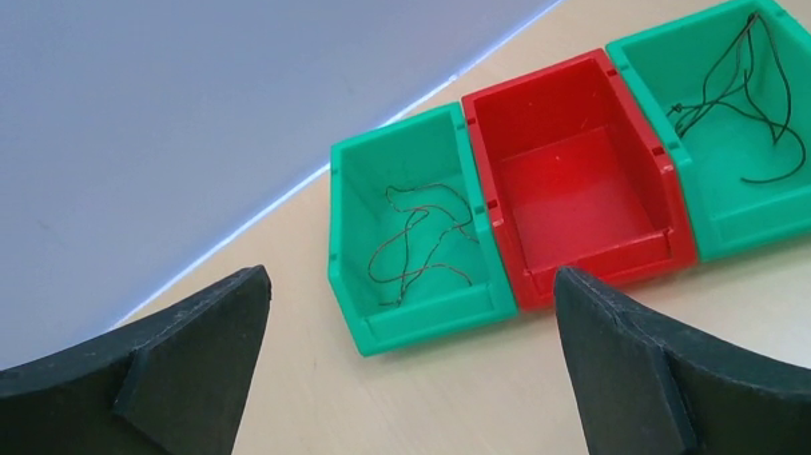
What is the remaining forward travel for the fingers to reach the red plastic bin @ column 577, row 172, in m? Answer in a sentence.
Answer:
For the fingertips to be even with the red plastic bin @ column 577, row 172, the arm must advance 0.226 meters.
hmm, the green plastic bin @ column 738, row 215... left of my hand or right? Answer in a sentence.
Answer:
For alignment with the green plastic bin @ column 738, row 215, the direction of travel is right.
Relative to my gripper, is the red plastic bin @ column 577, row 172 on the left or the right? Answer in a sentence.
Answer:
With respect to the fingers, the red plastic bin @ column 577, row 172 is located on the right.
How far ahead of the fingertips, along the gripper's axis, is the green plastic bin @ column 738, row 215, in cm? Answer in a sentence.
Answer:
The forward offset of the green plastic bin @ column 738, row 215 from the gripper's fingertips along the gripper's pointing direction is 12.4 centimeters.
